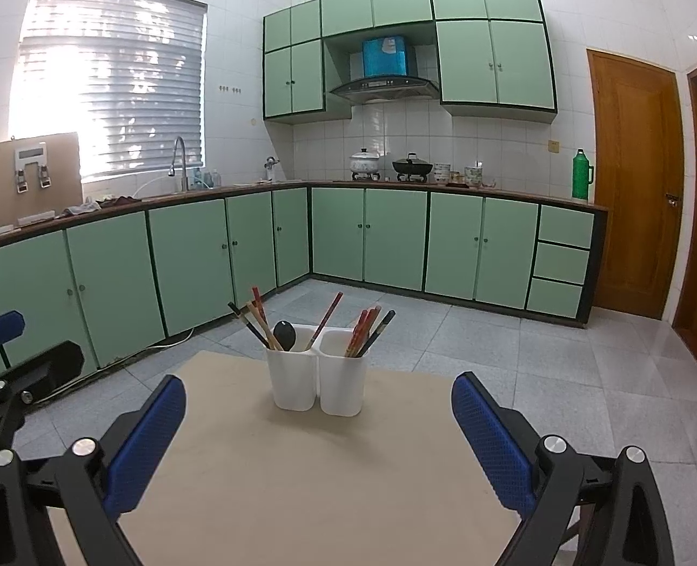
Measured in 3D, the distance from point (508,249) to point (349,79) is 1.94 m.
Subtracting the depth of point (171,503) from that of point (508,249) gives 1.61 m.
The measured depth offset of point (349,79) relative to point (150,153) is 0.77 m.
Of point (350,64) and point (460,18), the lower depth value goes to point (460,18).
